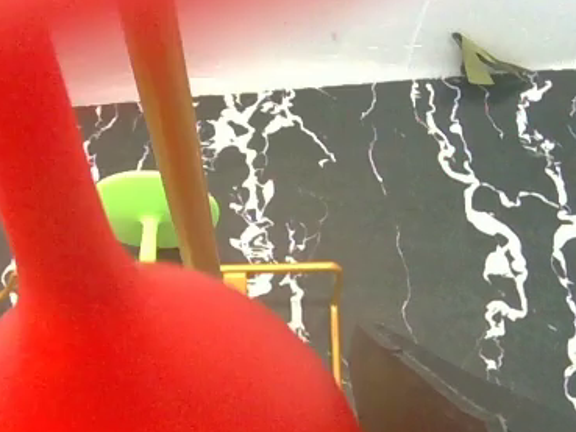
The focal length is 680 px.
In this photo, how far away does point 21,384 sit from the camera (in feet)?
0.269

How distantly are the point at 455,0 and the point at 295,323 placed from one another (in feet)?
0.720

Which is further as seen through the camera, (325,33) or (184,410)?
(325,33)

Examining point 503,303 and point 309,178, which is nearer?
point 503,303

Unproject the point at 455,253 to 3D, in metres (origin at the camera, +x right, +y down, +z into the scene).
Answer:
(0.092, 0.022, 0.405)

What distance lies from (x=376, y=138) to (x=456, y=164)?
0.051 meters

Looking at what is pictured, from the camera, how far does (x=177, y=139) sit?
14.5cm

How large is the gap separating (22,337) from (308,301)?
12.16 inches

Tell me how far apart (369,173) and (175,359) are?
35.9 cm

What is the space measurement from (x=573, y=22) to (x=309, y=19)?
161 millimetres

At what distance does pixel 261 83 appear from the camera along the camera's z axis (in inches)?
18.61

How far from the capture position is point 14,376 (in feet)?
0.272

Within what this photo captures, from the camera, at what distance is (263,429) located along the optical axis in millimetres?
87

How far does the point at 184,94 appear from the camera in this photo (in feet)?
0.460

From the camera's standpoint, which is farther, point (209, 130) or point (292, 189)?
point (209, 130)

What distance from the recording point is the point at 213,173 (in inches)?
17.28

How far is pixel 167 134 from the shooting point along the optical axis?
14.4 cm

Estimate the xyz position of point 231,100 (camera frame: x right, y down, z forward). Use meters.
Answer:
(-0.040, -0.079, 0.471)

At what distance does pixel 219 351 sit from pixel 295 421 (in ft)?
0.046

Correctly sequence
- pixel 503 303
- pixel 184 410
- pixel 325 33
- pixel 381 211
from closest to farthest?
1. pixel 184 410
2. pixel 503 303
3. pixel 381 211
4. pixel 325 33

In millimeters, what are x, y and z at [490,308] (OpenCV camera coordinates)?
(107, 51, 387)

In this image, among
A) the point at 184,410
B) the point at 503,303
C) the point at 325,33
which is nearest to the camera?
the point at 184,410

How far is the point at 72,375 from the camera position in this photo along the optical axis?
0.267ft
